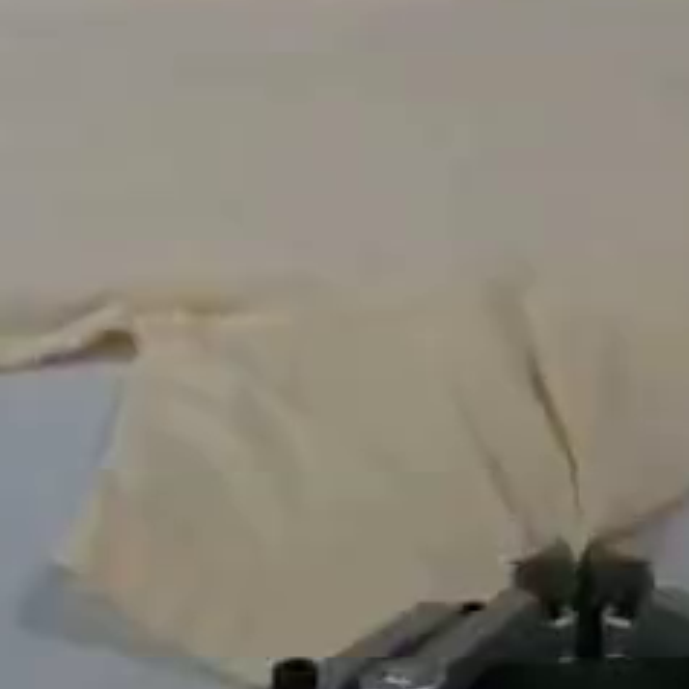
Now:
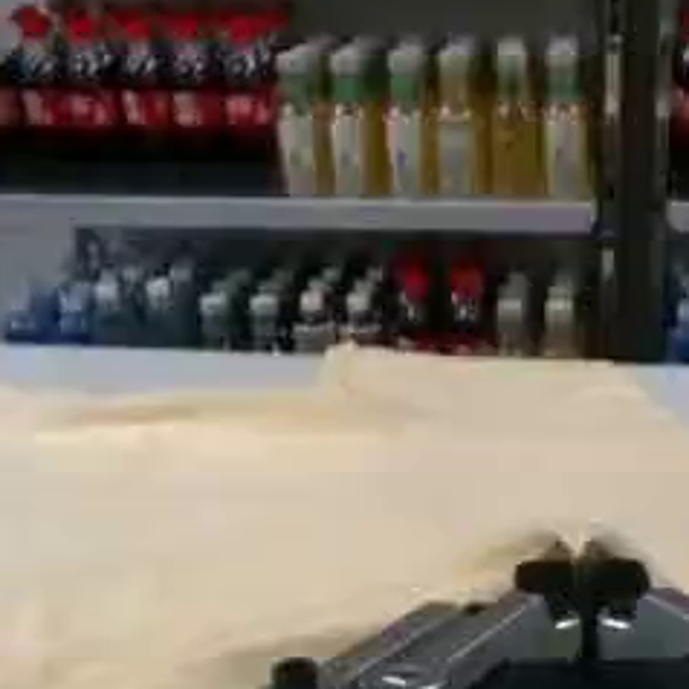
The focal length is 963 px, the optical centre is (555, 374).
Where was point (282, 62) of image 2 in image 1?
out of view
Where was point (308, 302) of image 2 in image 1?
out of view
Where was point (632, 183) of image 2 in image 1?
out of view
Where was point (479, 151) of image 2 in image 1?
out of view
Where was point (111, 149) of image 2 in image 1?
out of view
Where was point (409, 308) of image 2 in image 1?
out of view
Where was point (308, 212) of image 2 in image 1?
out of view
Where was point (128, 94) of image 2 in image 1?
out of view
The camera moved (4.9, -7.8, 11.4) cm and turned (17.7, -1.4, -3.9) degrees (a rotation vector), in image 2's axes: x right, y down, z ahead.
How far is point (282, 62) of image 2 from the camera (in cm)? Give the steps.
Match in image 1: out of view, so can't triangulate
Depth: about 126.9 cm
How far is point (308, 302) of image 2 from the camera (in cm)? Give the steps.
Match in image 1: out of view, so can't triangulate
Depth: about 136.6 cm
